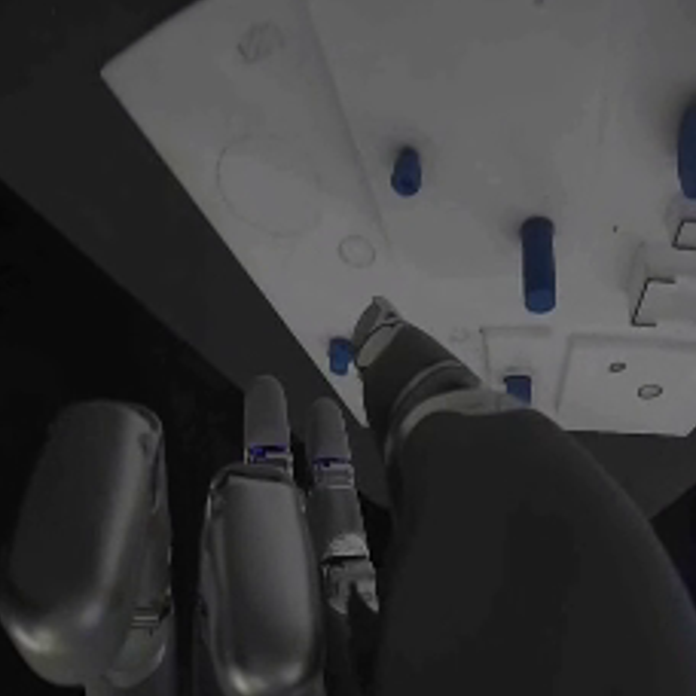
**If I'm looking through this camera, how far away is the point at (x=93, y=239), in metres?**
That's 0.283 m.

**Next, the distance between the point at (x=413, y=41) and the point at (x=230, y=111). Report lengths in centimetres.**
Roughly 9.3 cm in a straight line.

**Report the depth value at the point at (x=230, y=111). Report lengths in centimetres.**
Roughly 19.4 cm from the viewpoint.

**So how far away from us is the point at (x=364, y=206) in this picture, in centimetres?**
Maybe 23.0 cm.

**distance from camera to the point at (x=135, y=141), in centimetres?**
It's roughly 21.9 cm from the lens.

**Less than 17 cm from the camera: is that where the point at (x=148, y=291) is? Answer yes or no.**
no

